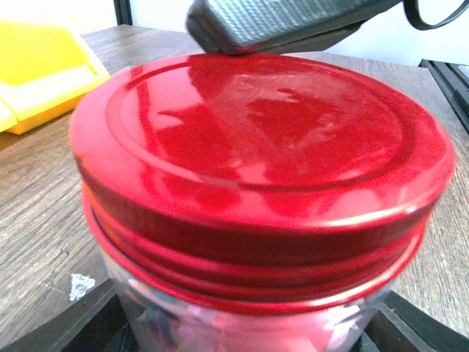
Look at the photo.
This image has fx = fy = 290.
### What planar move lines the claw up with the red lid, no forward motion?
Slide 0.3 cm right and 5.2 cm up.

